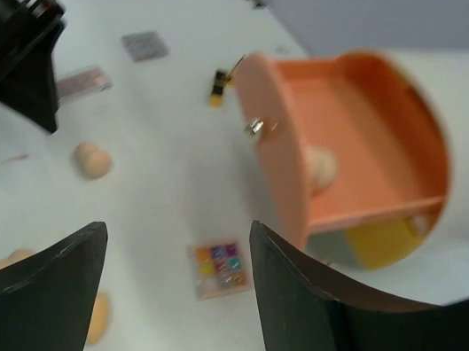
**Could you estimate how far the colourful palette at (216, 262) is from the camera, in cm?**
44.2 centimeters

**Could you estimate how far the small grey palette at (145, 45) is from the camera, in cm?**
65.6 centimeters

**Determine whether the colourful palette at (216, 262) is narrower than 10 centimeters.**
yes

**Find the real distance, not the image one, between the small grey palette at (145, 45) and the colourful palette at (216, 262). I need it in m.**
0.442 meters

